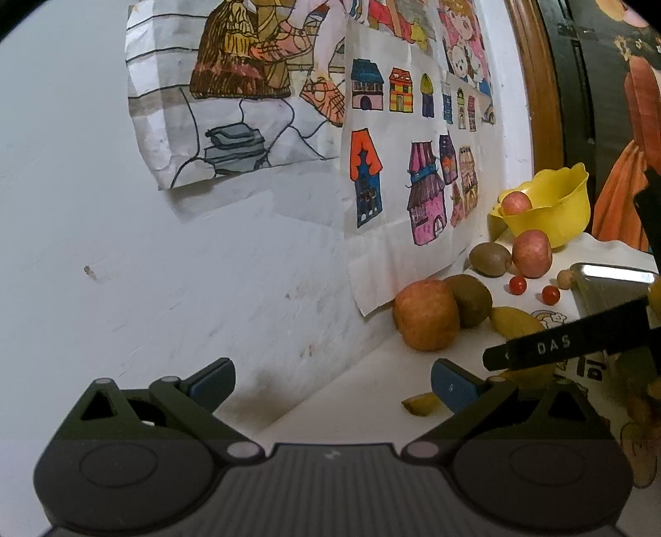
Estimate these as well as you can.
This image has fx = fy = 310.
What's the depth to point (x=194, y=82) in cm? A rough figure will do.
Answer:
13 centimeters.
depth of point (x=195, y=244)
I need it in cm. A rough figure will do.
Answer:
16 centimeters.
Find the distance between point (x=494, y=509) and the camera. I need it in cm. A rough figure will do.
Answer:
4 centimeters.
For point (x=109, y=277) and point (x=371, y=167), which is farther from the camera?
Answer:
Point (x=371, y=167).
